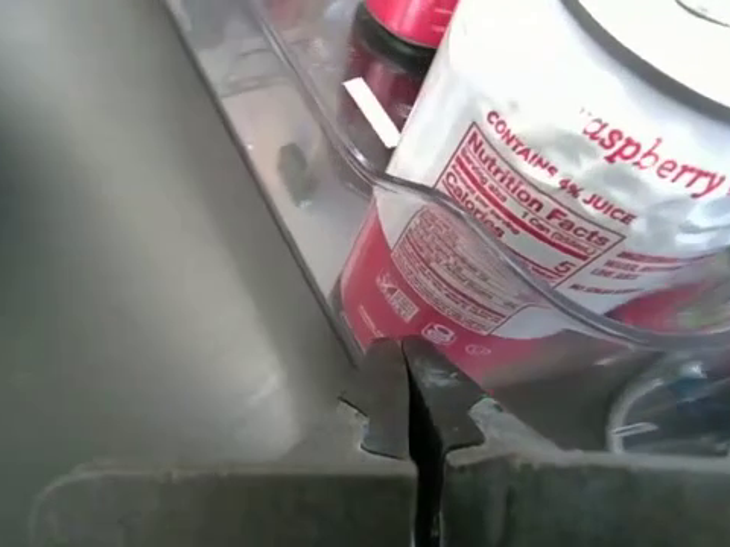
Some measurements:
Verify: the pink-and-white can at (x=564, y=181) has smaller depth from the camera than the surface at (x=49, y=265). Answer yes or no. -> Yes
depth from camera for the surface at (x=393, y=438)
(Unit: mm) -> 64 mm
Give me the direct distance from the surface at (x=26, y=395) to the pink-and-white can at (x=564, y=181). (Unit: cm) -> 16.0 cm
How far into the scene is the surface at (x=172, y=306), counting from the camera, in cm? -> 16.9 cm
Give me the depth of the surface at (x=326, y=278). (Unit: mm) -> 191 mm
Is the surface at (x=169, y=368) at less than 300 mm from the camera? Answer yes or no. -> Yes
